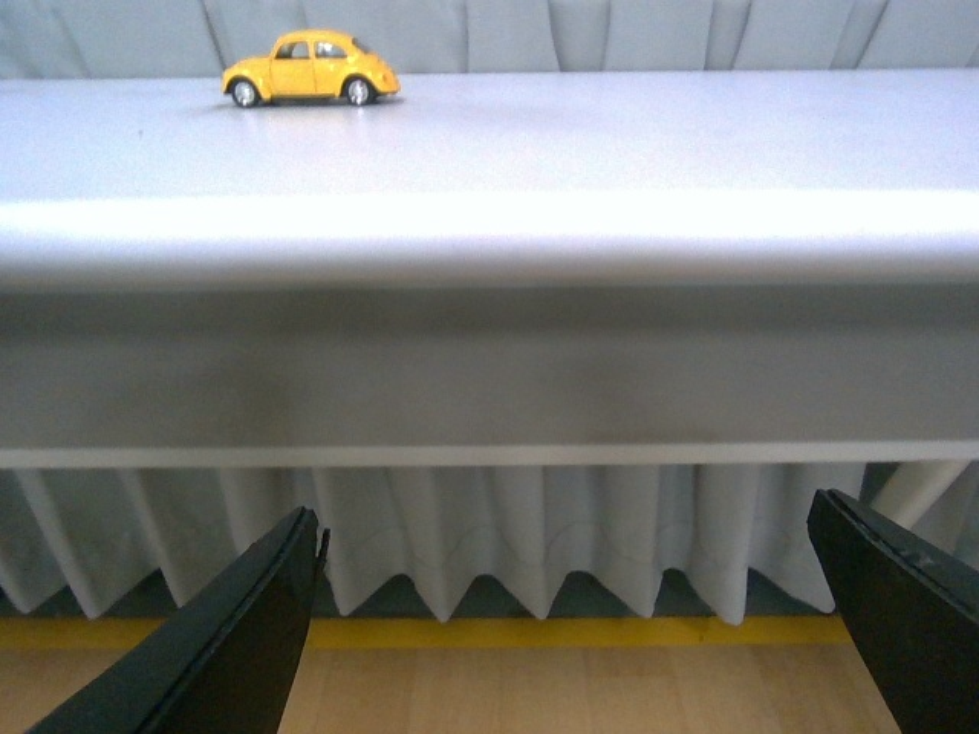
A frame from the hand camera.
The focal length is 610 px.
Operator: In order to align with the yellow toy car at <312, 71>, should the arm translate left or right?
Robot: left
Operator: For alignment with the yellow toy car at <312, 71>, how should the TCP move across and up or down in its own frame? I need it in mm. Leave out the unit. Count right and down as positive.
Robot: -127, -43
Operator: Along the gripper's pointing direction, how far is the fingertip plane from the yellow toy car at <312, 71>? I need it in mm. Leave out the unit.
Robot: 373
